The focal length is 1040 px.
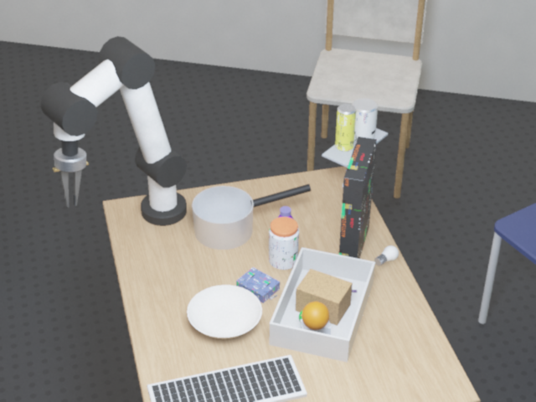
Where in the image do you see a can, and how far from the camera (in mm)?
[345,127], 2913 mm

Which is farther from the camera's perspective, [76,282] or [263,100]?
[263,100]

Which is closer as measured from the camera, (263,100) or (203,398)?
(203,398)

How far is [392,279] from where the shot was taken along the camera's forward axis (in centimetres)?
278.0

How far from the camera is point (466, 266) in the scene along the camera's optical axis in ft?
13.424

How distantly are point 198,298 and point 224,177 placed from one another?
6.268 ft

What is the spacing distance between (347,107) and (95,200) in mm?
1803

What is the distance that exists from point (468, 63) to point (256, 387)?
9.671 ft

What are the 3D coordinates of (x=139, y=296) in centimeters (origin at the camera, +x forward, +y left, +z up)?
(271.9, 33.8, -25.2)

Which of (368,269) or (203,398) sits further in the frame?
(368,269)

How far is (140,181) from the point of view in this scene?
451.9 cm

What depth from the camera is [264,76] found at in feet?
17.123

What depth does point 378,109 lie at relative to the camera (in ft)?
13.711

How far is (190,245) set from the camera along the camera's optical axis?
2884 millimetres

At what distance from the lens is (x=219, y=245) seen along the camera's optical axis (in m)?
2.862

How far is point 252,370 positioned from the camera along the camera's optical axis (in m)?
2.498

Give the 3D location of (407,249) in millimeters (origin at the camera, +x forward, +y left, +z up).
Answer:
(4169, -562, -197)

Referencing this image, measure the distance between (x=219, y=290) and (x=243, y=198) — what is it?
345 millimetres
